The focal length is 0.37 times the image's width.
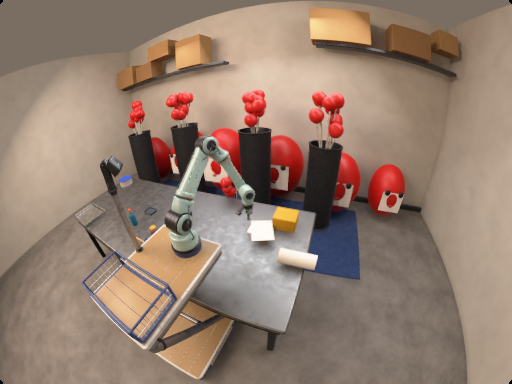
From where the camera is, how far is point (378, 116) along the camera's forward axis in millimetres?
2351

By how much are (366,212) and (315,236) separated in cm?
114.7

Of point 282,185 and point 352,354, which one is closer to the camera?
point 352,354

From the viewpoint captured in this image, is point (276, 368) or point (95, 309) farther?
point (95, 309)

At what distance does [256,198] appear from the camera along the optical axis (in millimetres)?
2756

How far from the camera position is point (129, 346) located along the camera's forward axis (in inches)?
42.03

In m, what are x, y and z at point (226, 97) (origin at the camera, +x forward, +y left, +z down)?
(3.106, 0.527, -1.689)

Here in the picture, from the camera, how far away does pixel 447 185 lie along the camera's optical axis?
184.6 cm

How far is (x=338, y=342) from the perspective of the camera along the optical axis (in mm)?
1180

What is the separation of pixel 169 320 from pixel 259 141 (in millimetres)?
2126

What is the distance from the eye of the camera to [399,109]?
2.150 meters

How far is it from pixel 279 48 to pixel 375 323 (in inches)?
147.23

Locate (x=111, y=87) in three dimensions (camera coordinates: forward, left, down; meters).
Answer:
(3.189, 3.485, -2.520)

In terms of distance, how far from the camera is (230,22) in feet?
7.710

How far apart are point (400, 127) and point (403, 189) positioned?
982 mm

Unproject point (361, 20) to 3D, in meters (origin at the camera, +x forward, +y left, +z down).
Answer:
(1.447, -1.332, -2.164)

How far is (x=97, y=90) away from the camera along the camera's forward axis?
2.864 metres

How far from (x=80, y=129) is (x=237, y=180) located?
4.261 metres

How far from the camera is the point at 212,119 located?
3.419 m

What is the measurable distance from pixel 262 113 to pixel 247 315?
2.162 m

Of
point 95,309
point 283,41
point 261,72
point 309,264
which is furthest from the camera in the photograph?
point 261,72

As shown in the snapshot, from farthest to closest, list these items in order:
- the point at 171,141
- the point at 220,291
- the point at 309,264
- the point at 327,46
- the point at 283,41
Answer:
the point at 171,141
the point at 283,41
the point at 327,46
the point at 309,264
the point at 220,291

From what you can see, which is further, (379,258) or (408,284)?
(379,258)
